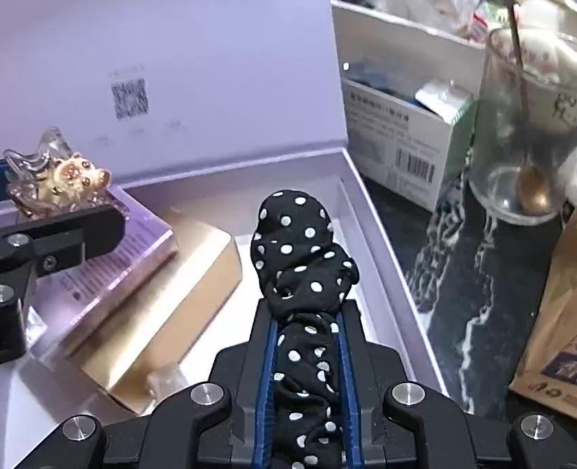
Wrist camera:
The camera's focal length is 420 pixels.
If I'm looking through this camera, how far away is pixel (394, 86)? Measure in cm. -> 23.8 cm
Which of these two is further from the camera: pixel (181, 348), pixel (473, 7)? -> pixel (473, 7)
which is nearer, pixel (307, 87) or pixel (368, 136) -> pixel (307, 87)
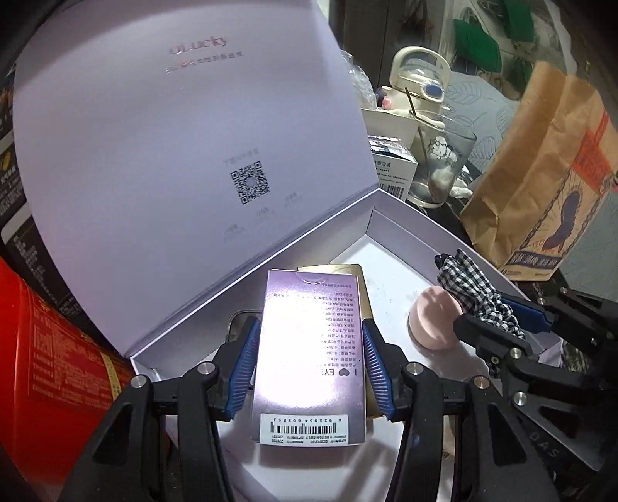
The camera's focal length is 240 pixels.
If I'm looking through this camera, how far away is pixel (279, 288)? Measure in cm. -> 12.3 cm
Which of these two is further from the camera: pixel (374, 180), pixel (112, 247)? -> pixel (374, 180)
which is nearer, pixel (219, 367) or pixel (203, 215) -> pixel (219, 367)
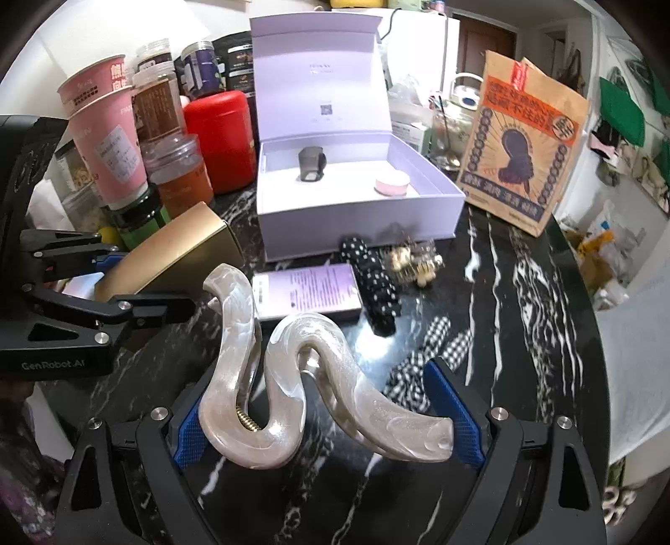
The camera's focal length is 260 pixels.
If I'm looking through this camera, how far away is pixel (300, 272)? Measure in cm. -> 22.9 cm
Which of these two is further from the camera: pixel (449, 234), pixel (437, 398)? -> pixel (449, 234)
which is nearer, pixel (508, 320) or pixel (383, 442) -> pixel (383, 442)
